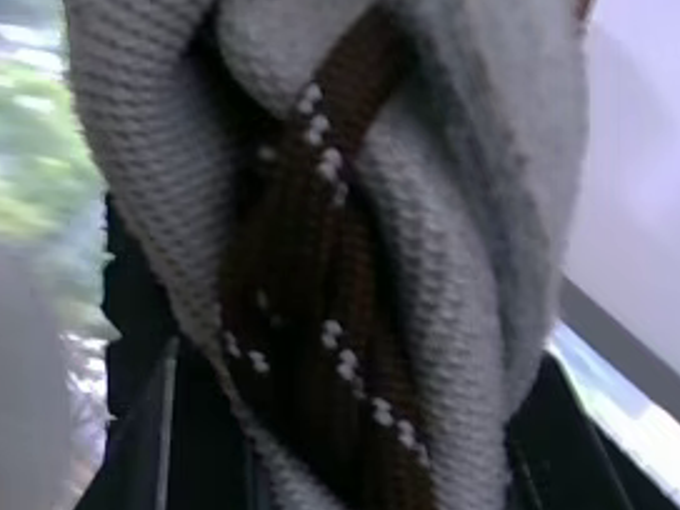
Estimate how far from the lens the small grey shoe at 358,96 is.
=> About 0.064 meters.
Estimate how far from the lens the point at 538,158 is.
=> About 0.066 meters.
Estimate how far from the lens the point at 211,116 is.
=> About 0.068 meters.
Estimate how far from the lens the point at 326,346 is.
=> About 0.063 meters.
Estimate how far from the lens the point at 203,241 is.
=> About 0.069 meters.
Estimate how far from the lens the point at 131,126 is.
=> About 0.067 meters.
